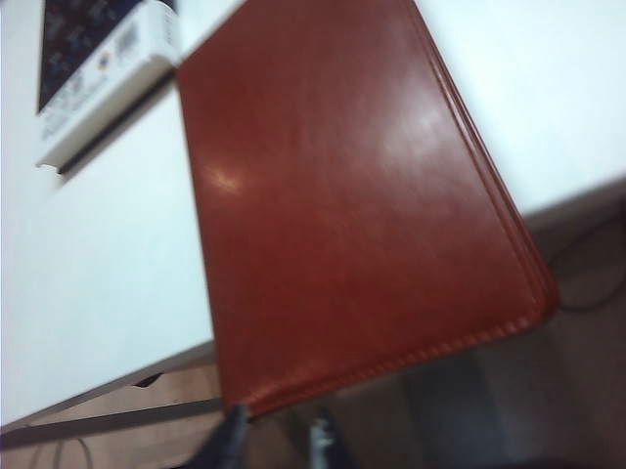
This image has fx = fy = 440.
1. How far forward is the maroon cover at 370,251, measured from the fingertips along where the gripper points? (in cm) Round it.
8
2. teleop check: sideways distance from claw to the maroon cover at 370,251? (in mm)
right by 27
